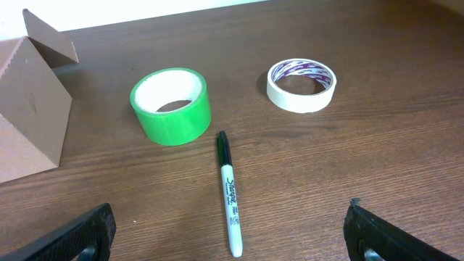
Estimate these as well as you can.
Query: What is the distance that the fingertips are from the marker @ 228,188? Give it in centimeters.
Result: That's about 14 centimeters.
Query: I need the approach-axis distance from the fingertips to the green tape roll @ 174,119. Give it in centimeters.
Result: 16 centimeters from the fingertips.
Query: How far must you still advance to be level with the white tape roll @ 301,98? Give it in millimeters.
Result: 214 millimeters forward.
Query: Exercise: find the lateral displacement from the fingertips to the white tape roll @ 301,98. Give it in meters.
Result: About 0.09 meters to the right, I think.
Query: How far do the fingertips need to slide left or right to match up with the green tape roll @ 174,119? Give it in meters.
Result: About 0.06 meters to the left, I think.
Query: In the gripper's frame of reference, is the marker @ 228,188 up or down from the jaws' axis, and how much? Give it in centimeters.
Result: It's 8 centimeters down in the gripper's frame.
